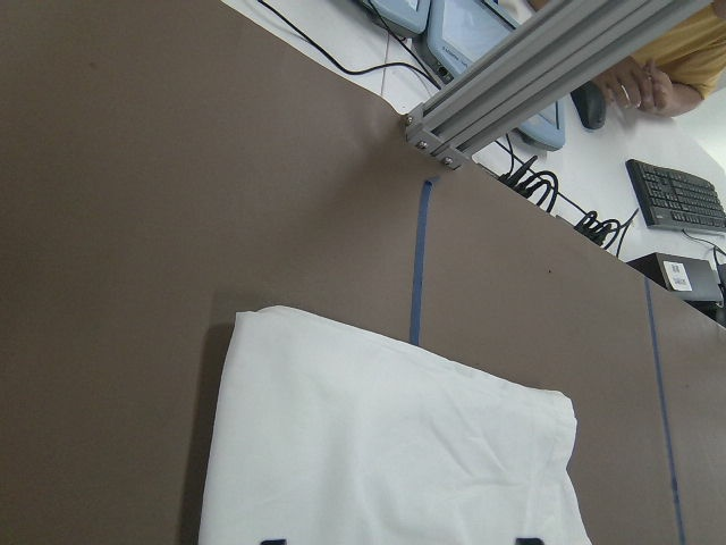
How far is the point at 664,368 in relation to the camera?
0.665m

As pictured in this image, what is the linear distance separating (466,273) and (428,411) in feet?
0.468

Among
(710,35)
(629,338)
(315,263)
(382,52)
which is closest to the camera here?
(315,263)

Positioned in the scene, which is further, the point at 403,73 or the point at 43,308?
the point at 403,73

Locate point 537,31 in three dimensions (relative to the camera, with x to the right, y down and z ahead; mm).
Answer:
(127, -178, 384)

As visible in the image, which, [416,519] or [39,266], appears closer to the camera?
[39,266]

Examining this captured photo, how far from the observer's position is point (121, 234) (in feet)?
1.009

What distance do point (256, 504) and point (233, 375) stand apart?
75 mm

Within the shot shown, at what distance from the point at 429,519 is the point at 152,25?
1.299 ft

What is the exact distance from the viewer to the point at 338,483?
1.110 feet

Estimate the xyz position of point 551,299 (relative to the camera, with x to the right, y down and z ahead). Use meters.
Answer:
(0.200, 0.025, 0.559)

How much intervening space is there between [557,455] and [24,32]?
51.5cm

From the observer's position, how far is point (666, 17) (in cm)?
35.6

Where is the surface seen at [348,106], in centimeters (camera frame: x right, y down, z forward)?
(-1.3, -14.8, 46.1)

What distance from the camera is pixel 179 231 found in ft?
1.082

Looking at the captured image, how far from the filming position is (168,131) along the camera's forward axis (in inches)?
13.68

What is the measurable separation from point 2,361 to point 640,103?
3.881 feet

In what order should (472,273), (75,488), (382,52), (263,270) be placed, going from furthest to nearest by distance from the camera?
1. (382,52)
2. (472,273)
3. (263,270)
4. (75,488)

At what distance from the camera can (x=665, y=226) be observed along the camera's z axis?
1.067 meters

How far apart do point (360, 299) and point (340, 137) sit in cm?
14.1

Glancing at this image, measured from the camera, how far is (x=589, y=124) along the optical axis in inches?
39.58

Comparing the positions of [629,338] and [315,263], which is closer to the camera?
[315,263]

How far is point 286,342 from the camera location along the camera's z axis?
347mm
